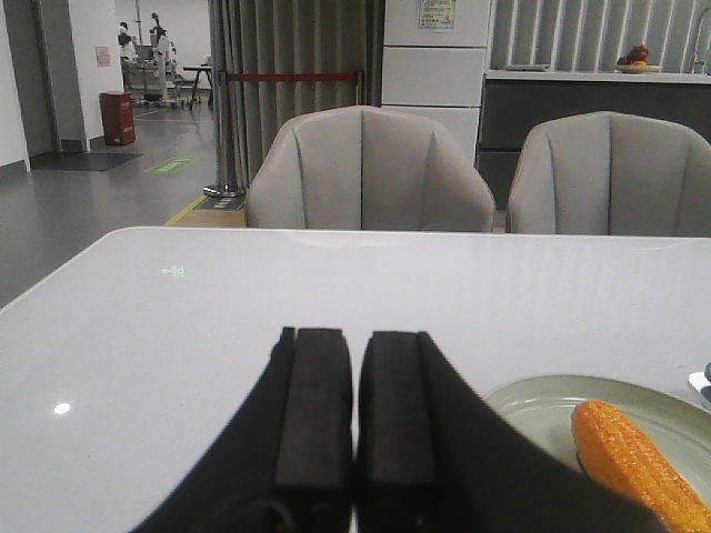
distance camera to the surface at (574, 301) = 0.644 m
depth to the surface at (56, 481) = 0.360 m
the surface at (341, 320) → the surface at (574, 301) length = 0.279 m
